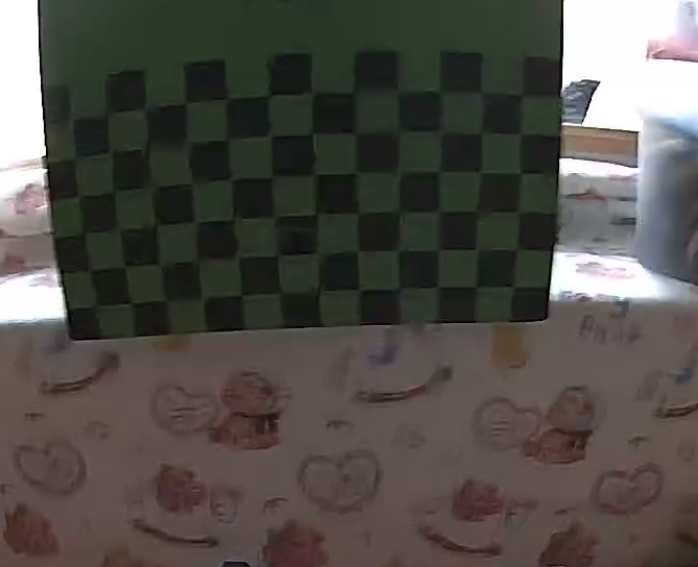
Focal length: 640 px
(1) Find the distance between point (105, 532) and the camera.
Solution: 27.0 cm
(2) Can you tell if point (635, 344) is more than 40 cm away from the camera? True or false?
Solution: False
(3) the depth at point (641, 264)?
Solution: 30.2 cm
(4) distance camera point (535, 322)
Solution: 24.5 cm
